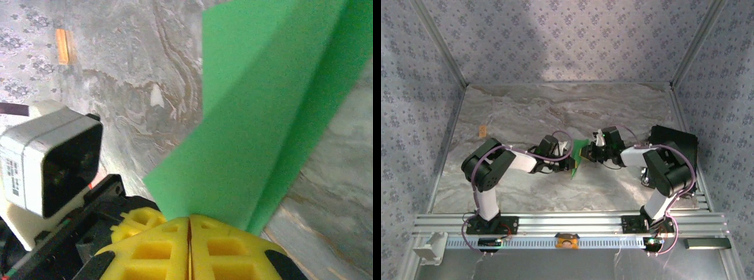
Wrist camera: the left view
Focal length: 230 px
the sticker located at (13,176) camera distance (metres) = 0.100
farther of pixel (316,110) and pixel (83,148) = pixel (83,148)
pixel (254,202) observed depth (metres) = 0.107
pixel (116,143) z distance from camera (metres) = 0.271
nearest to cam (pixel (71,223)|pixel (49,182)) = pixel (49,182)
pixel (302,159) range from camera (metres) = 0.088
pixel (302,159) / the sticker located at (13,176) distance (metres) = 0.122
